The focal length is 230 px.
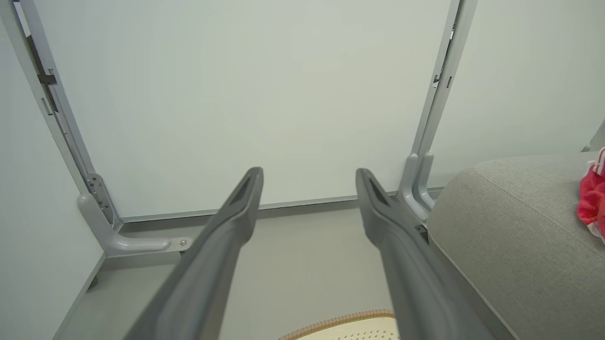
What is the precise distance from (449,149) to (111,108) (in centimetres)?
102.8

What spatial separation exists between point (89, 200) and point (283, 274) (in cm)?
49.5

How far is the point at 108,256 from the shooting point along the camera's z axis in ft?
1.854

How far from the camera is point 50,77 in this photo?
1.508 ft

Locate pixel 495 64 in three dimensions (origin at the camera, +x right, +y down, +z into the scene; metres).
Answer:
(0.607, -0.312, 0.702)

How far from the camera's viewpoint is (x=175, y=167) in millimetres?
636

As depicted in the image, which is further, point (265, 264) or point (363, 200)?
point (265, 264)

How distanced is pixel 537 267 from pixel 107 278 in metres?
0.952

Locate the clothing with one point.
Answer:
(591, 208)

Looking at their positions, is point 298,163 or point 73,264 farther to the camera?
point 298,163

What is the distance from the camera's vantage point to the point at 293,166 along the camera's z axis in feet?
2.358

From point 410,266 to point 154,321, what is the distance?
0.211 ft

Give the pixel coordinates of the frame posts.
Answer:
(52, 108)

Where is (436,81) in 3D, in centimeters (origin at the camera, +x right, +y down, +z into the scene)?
(40.5, -24.9, 69.2)

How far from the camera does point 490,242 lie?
45.6 cm

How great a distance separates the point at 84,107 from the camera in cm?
51.5

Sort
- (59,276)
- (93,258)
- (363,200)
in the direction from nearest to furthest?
1. (363,200)
2. (59,276)
3. (93,258)

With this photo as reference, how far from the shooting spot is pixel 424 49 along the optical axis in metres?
0.632

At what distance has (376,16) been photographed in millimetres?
564
